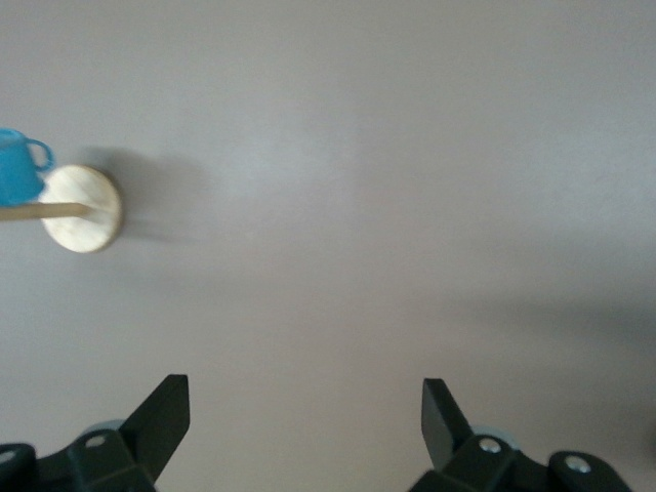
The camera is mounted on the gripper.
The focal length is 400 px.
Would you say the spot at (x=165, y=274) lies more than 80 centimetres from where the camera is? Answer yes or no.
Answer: no
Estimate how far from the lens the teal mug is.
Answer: 45.2 centimetres
